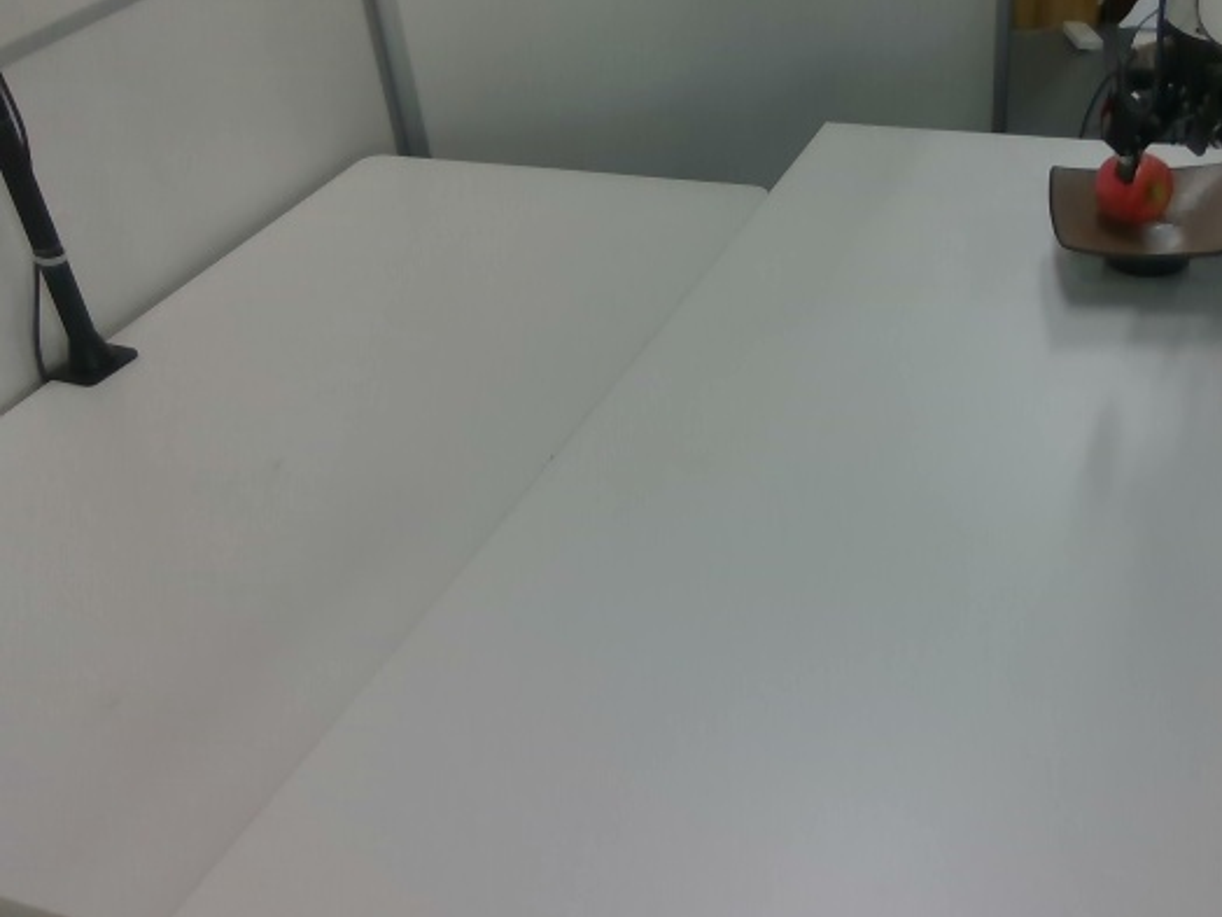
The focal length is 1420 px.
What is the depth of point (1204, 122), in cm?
140.2
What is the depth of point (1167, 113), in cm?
134.0
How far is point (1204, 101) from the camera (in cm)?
134.2
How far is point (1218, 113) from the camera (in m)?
1.38
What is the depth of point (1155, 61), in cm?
131.5
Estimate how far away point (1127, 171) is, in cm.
138.6
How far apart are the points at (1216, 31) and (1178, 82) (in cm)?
18.2
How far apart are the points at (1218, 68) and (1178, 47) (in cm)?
4.2
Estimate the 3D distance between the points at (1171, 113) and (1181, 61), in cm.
6.0
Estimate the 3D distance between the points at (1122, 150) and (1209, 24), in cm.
22.7
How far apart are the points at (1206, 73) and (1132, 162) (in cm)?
11.6
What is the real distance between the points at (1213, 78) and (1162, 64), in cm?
4.8
